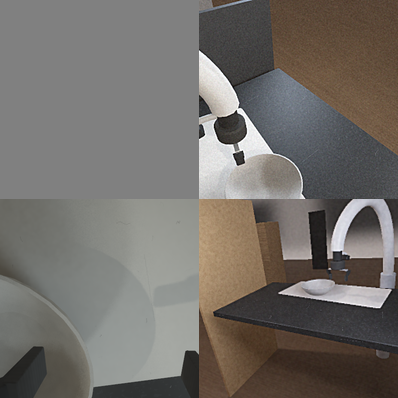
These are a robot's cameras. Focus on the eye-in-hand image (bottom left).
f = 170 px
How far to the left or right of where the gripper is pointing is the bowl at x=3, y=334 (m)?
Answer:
Left: 0.124 metres
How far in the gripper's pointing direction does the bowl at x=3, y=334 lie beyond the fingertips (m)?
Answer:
0.075 metres
